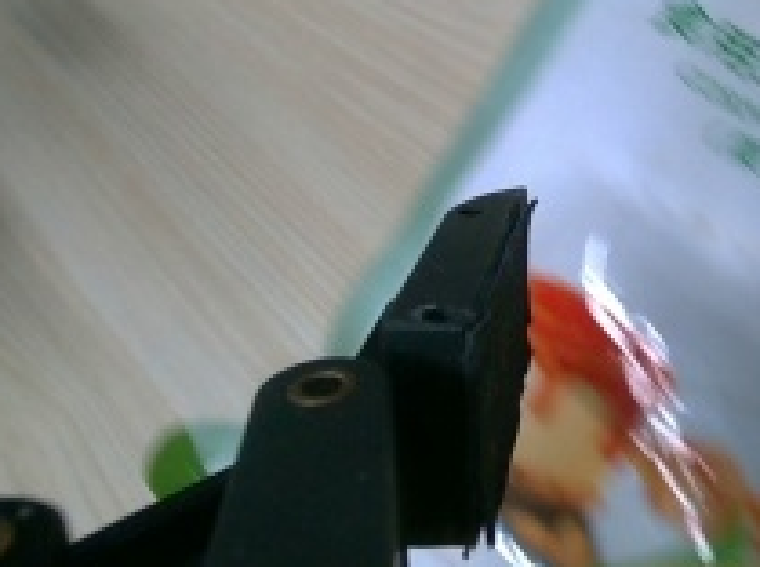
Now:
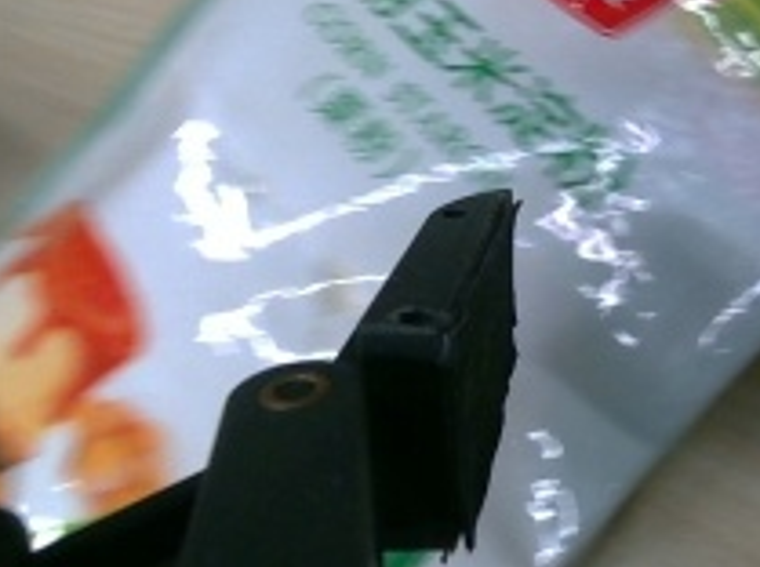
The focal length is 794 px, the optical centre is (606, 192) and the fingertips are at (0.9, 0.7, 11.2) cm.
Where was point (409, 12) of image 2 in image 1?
out of view
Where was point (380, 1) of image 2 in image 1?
[735, 62]
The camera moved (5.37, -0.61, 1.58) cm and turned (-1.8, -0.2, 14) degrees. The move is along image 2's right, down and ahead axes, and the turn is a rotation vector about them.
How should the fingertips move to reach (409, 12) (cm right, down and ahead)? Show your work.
Match in image 1: out of view, so can't triangulate
Depth by eye ≈ 13.5 cm
Right of the camera = (x - centre x) × depth / focal length = (409 - 606) × 13.5 / 794 = -3.3 cm
Down from the camera = (y - centre y) × depth / focal length = (12 - 192) × 13.5 / 794 = -3.1 cm
Offset = (right, down, depth) - fingertips = (-3.3, -3.1, 13.5) - (0.9, 0.7, 11.2) = (-4.2, -3.8, 2.3) cm
Between the fingers? no
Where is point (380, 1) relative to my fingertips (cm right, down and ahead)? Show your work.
Match in image 1: (735, 62)
Lens distortion: small
Corrected for the turn = (735, 62) rotated by (1.8, 0.2, -14) degrees = (700, 8)
Disparity in x = 700 - 380 = 320 px
Pixels from centre = 700 - 606 = 94 px
Depth = (focal length × move right - pixels from centre × move ahead) / disparity = (794 × 5.37 - 94 × 1.58) / 320 = (4263.78 - 148.52) / 320 = 4115.26 / 320 = 12.9 cm
Right of the camera = (x - centre x) × depth / focal length = (380 - 606) × 12.9 / 794 = -3.7 cm
Down from the camera = (y - centre y) × depth / focal length = (1 - 192) × 12.9 / 794 = -3.1 cm
Offset = (right, down, depth) - fingertips = (-3.7, -3.1, 12.9) - (0.9, 0.7, 11.2) = (-4.6, -3.8, 1.7) cm
Between the fingers? no
